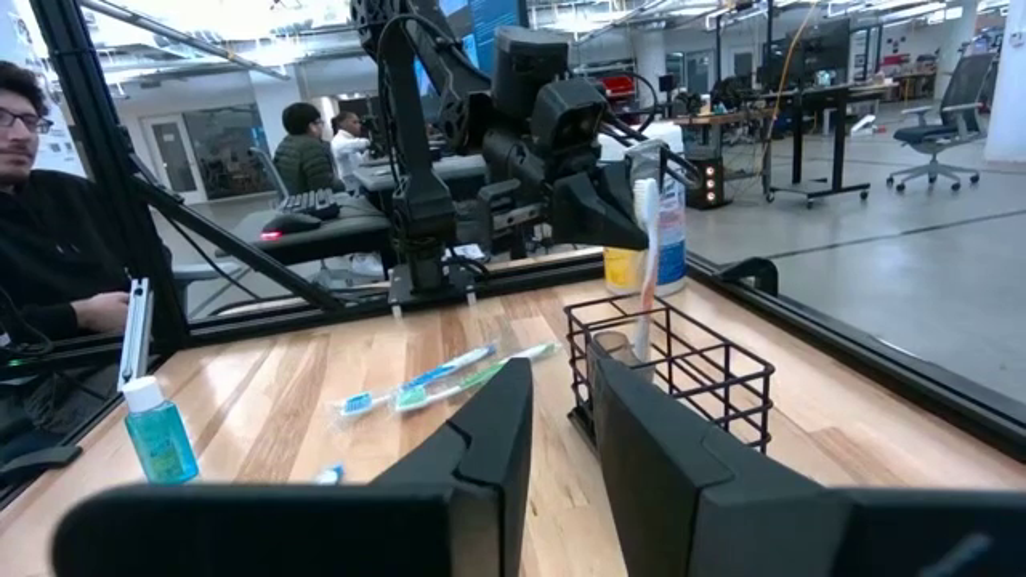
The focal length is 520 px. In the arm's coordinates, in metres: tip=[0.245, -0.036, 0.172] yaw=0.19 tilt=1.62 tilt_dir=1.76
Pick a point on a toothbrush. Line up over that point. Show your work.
Toothbrush: at (648, 225)
Going straight down, the gripper lands: below the picture
Gap right in the picture ≈ 0.082 m
Gap up in the picture ≈ 0.275 m
Picture right, in the arm's axes = (cos(yaw), sin(yaw)) = (cos(0.19), sin(0.19)) = (0.982, 0.189)
Picture up, in the arm's axes = (-sin(yaw), cos(yaw)) = (-0.189, 0.982)
Move = gap right * picture right + gap up * picture up = 0.082 * (0.982, 0.189) + 0.275 * (-0.189, 0.982) = (0.029, 0.286) m
Goal = tip + move = (0.245, -0.036) + (0.029, 0.286) = (0.274, 0.250) m
Distance to move = sqrt(0.029^2 + 0.286^2) = 0.287 m
Lined up already (within 0.02 m)? 0.287 >= 0.02, so no
